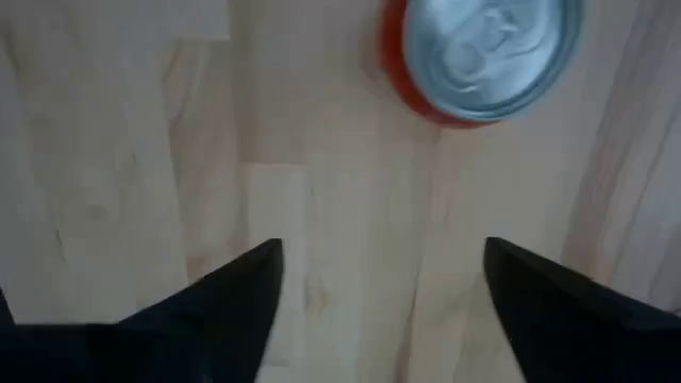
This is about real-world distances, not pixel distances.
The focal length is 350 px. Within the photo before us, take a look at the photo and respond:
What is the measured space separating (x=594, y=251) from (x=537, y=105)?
0.13 m

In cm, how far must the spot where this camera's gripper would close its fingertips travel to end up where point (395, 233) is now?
15.6

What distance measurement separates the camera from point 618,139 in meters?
0.24

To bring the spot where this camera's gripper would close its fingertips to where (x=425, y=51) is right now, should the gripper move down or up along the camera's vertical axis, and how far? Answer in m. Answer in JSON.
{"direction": "up", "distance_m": 0.061}

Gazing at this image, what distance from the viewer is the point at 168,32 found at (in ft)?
0.70

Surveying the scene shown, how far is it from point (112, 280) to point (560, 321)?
0.31 meters

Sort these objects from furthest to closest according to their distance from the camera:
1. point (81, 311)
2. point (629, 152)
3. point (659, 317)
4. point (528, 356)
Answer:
point (81, 311), point (629, 152), point (528, 356), point (659, 317)

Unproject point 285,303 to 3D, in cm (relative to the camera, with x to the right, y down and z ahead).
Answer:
(-4.9, 9.0, 28.4)

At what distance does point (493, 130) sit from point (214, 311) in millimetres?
222

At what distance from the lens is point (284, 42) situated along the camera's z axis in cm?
21.5

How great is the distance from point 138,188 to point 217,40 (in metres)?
0.12

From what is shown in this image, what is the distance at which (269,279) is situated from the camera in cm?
9.2

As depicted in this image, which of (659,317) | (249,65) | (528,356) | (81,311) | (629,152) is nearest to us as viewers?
(659,317)

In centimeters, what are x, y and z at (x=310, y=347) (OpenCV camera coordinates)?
(-3.0, 13.3, 30.1)

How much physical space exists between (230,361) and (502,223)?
0.24 m

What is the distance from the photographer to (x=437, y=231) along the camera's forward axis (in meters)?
0.26

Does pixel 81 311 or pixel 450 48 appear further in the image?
pixel 81 311

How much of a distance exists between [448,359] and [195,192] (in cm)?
25.6

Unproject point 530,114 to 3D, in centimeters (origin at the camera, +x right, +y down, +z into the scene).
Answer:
(12.5, -5.4, 23.1)

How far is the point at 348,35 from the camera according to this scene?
0.21 metres

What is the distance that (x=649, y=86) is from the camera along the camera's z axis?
8.87 inches

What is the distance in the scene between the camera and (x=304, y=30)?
0.697 ft

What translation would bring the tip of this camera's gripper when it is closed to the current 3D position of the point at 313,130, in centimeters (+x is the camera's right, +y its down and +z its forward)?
(-3.2, -6.2, 12.5)

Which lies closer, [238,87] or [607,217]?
[238,87]

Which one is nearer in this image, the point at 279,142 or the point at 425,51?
the point at 425,51

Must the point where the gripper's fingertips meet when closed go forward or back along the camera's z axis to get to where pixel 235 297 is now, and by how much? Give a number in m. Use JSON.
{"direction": "back", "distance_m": 0.037}

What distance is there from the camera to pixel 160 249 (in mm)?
266
